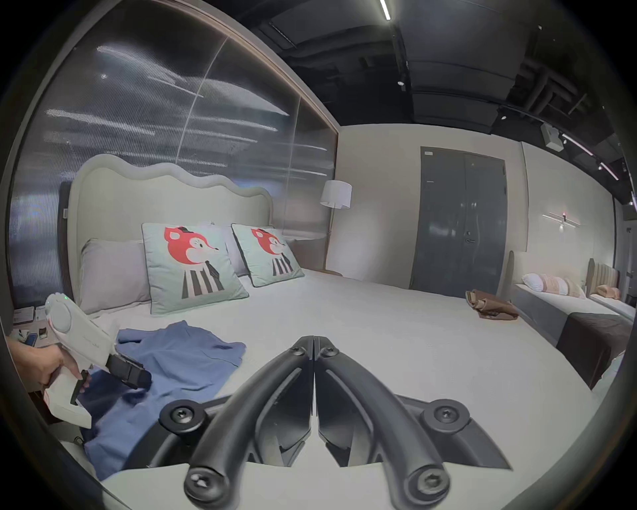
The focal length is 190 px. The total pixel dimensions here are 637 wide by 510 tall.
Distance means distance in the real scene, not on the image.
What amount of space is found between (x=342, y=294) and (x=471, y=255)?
2.394m

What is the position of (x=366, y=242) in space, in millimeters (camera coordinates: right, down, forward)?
(730, -211, 2818)

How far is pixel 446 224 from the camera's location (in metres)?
2.282

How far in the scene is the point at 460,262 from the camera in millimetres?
2229

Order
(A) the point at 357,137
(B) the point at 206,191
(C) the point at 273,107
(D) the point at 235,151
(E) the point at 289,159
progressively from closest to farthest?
(B) the point at 206,191, (D) the point at 235,151, (C) the point at 273,107, (E) the point at 289,159, (A) the point at 357,137

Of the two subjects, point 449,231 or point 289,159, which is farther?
point 449,231

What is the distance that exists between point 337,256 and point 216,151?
7.615 ft

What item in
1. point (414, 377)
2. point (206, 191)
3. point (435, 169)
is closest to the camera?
point (414, 377)

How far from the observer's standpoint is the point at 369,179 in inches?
107.59

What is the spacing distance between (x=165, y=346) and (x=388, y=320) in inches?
28.91

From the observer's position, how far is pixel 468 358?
0.390m

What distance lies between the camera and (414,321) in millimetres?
668

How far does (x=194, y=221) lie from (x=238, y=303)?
25.93 inches

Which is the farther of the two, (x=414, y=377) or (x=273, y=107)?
(x=273, y=107)

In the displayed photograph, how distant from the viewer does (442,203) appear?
7.470ft

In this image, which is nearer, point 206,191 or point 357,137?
point 206,191

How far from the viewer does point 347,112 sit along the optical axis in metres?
2.774

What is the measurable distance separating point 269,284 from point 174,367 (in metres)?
0.746

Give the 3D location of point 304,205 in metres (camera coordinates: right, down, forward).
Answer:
(-0.181, -0.634, 2.290)

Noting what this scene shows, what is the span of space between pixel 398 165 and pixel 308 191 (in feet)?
4.848

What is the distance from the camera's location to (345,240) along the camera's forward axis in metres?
2.959

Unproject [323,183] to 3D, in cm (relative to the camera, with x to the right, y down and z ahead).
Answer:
(7.0, -109.2, 269.5)

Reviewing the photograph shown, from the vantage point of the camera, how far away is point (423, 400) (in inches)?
10.76
